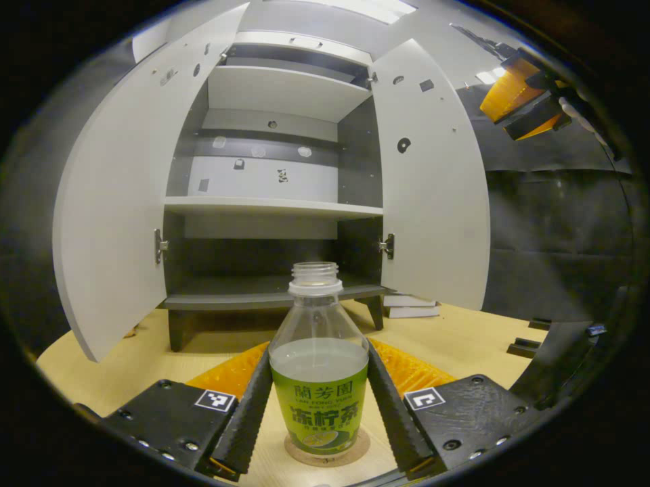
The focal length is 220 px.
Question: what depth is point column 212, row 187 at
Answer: 54.4 centimeters

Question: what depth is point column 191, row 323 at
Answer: 44.6 centimeters

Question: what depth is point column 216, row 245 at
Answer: 53.8 centimeters

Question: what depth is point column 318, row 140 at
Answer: 68.1 centimeters

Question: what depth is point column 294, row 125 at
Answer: 64.0 centimeters

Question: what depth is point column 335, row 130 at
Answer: 71.0 centimeters

